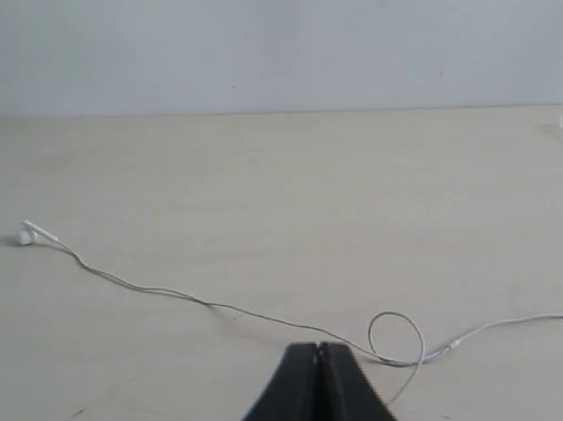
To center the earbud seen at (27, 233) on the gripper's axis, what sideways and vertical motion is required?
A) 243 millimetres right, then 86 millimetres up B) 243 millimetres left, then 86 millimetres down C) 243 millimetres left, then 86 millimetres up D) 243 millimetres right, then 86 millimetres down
B)
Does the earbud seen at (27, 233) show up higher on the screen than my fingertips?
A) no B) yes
B)
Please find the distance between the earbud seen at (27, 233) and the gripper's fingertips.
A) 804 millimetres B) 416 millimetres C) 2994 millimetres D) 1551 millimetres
B)
